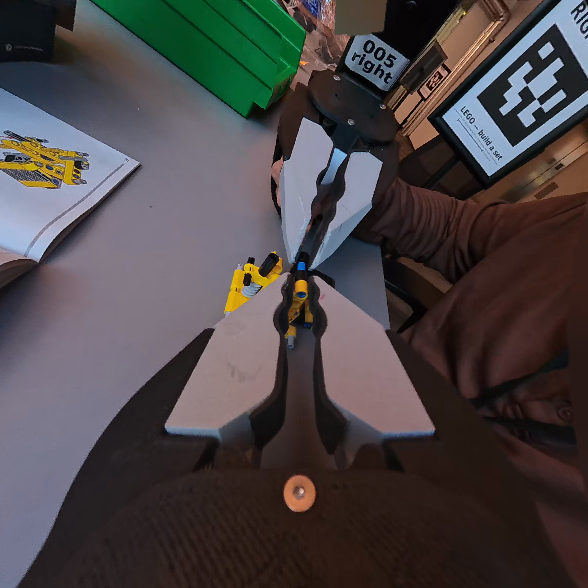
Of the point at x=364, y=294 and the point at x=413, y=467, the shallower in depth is the point at x=413, y=467.
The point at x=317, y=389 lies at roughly 7 centimetres from the camera.
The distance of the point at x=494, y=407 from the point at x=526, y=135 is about 71 centimetres.
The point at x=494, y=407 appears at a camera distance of 24 centimetres.
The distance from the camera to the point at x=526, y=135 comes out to 64 centimetres.
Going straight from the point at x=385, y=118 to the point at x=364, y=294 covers 16 centimetres.
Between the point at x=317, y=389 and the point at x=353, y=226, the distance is 12 centimetres.
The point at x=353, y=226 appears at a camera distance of 17 centimetres.
